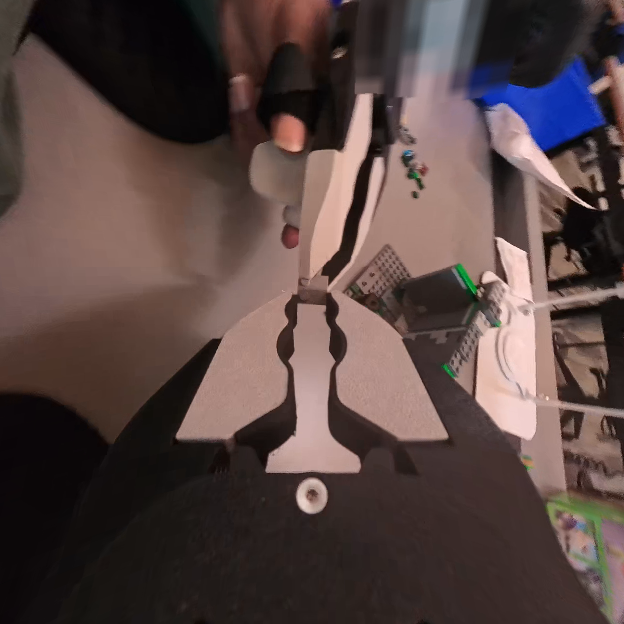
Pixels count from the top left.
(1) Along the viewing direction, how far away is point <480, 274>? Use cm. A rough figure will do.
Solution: The camera is 40 cm from point <480, 274>.
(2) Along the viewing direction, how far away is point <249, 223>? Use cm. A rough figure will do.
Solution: The camera is 22 cm from point <249, 223>.
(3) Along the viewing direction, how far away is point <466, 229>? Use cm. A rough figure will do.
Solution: The camera is 40 cm from point <466, 229>.
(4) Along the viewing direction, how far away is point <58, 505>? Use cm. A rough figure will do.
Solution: The camera is 13 cm from point <58, 505>.
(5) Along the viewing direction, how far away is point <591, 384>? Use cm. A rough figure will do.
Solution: The camera is 249 cm from point <591, 384>.
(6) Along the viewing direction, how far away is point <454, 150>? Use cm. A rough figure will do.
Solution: The camera is 43 cm from point <454, 150>.
